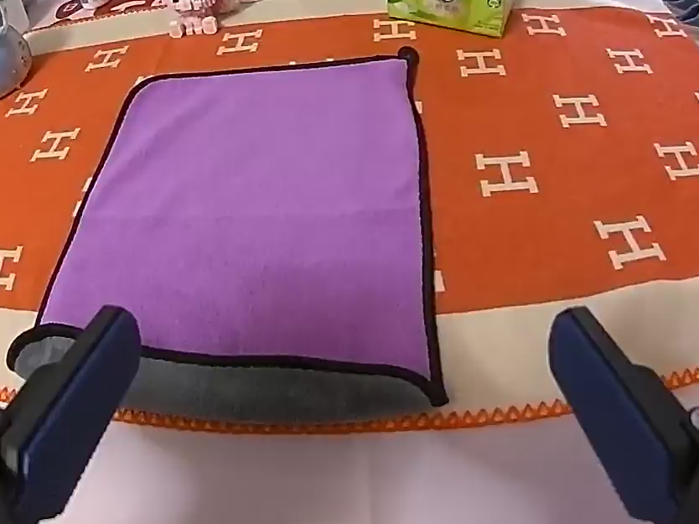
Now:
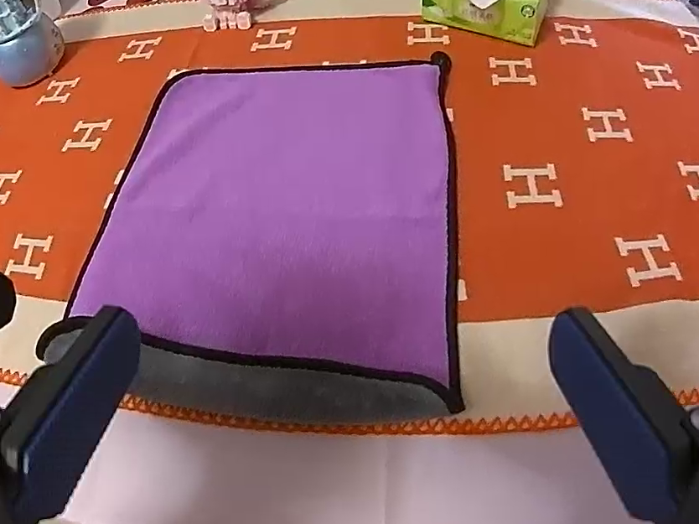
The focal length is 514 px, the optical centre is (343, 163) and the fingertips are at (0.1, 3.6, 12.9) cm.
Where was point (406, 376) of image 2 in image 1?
[384, 369]
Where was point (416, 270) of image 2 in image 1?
[388, 263]
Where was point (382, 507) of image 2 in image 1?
[367, 509]
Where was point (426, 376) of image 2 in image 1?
[404, 368]
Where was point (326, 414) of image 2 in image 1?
[301, 414]
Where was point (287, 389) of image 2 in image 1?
[258, 390]
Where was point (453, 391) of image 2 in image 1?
[435, 384]
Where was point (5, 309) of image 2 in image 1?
out of view
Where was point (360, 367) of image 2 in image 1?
[336, 362]
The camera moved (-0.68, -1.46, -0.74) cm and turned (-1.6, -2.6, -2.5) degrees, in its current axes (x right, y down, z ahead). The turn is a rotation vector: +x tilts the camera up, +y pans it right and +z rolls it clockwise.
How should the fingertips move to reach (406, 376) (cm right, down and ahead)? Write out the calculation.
Same point in image 1: (384, 369)
Lens distortion: large, but it has little effect on this depth
Corrected for the turn = (384, 369) rotated by (1.6, 2.6, 2.5) degrees = (398, 355)
Shift in y = 355 − 376 = -21 px
Pixels from centre = 355 − 163 = 192 px
Depth = (focal length × move down − pixels from centre × move ahead) / shift = (514 × (-1.46) − 192 × (-0.74)) / (-21) = (-750.44 − (-142.08)) / (-21) = -608.36 / (-21) = 29.0 cm
Right of the camera ≈ 3.8 cm
Down from the camera ≈ 12.8 cm
From the fingertips = (right, down, depth) − fingertips = (3.8, 12.8, 29.0) − (0.1, 3.6, 12.9) = (3.7, 9.2, 16.1) cm
Is that point where the fingertips would close? no
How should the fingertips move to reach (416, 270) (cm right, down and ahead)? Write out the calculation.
Same point in image 1: (388, 263)
Lens distortion: small
Corrected for the turn = (388, 263) rotated by (1.6, 2.6, 2.5) degrees = (407, 251)
Shift in y = 251 − 270 = -19 px
Pixels from centre = 251 − 163 = 88 px
Depth = (focal length × move down − pixels from centre × move ahead) / shift = (514 × (-1.46) − 88 × (-0.74)) / (-19) = (-750.44 − (-65.12)) / (-19) = -685.32 / (-19) = 36.1 cm
Right of the camera ≈ 5.2 cm
Down from the camera ≈ 7.7 cm
From the fingertips = (right, down, depth) − fingertips = (5.2, 7.7, 36.1) − (0.1, 3.6, 12.9) = (5.1, 4.1, 23.2) cm
Is that point where the fingertips would close? no
